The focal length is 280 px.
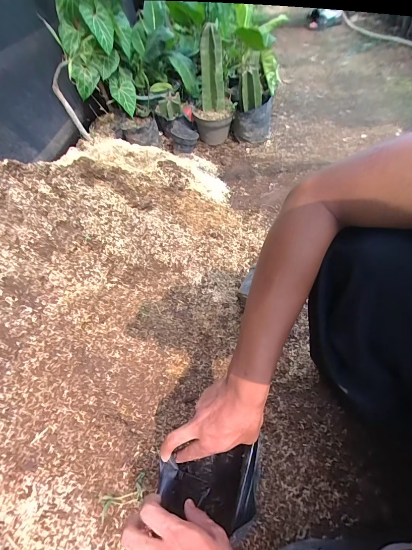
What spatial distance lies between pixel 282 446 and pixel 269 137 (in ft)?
4.232

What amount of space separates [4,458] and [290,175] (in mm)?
1212

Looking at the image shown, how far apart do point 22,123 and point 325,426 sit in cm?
122.5

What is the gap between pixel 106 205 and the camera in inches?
28.28

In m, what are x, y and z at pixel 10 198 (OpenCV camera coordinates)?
(-0.434, -0.171, 0.622)

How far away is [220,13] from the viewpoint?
111.1 cm

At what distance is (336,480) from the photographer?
0.503 metres

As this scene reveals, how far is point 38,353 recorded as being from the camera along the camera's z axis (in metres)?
0.531

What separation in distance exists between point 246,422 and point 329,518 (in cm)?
30.2

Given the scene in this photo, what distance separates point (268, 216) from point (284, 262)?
2.398 ft

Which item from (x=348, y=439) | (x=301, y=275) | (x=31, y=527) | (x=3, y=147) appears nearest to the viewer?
(x=301, y=275)

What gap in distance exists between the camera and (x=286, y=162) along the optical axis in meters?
1.247

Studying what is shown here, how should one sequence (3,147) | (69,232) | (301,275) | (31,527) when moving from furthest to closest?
(3,147), (69,232), (31,527), (301,275)

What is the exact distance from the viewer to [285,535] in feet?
1.521

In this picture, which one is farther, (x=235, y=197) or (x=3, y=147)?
(x=235, y=197)

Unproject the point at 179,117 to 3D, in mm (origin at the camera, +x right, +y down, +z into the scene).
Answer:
(-125, -728, 1293)

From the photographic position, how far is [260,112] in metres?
1.232

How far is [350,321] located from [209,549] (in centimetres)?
27.9

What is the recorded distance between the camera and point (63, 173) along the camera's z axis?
27.93 inches

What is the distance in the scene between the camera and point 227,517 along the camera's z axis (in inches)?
17.88

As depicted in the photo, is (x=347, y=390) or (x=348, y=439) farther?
(x=348, y=439)

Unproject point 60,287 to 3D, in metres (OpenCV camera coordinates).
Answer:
(-0.329, 0.028, 0.631)

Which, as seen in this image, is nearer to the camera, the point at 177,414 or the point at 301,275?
the point at 301,275
